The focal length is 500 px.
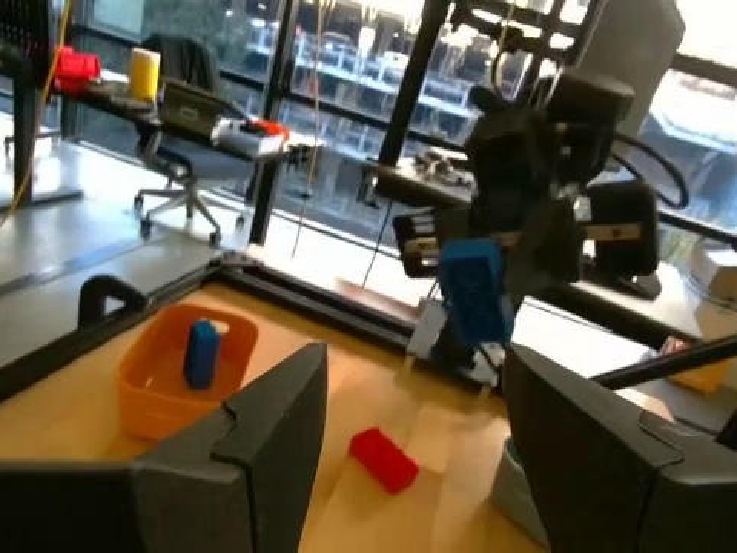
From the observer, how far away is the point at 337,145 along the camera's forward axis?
3.525 meters

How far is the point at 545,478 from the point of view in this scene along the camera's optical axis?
8.4 centimetres

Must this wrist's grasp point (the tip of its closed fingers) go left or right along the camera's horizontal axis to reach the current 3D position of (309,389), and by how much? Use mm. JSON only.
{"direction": "left", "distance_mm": 21}

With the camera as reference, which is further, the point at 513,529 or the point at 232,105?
the point at 232,105

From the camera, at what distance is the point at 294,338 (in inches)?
25.81

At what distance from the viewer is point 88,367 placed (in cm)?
49.6

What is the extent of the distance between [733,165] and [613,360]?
2.911 metres

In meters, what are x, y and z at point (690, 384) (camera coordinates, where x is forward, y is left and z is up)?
(2.922, -1.922, -0.646)

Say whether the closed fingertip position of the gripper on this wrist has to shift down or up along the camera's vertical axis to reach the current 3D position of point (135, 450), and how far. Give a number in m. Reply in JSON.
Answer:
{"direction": "down", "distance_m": 0.129}

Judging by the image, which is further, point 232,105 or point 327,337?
point 232,105

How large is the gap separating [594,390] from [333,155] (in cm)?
358.9

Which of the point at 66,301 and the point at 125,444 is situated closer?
the point at 125,444

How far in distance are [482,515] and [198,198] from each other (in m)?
3.022

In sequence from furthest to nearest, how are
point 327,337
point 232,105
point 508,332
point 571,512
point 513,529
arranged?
point 232,105
point 327,337
point 513,529
point 508,332
point 571,512

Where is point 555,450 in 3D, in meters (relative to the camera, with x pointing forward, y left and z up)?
(0.081, -0.031, -0.029)

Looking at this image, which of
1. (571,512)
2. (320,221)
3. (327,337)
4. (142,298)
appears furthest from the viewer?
(320,221)

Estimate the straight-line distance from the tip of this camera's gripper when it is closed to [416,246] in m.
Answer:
0.297

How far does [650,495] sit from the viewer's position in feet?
0.190

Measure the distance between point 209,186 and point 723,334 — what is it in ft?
10.806

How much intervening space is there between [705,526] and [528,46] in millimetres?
1230

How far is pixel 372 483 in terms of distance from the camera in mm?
465

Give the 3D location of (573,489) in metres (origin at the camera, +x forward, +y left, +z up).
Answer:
(0.076, -0.032, -0.033)

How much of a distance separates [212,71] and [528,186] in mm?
3293

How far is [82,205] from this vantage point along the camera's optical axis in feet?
10.181

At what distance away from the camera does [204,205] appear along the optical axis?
3185 millimetres

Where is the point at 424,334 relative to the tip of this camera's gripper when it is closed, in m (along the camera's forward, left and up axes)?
(0.599, -0.069, -0.062)

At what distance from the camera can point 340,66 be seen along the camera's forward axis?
3.417 metres
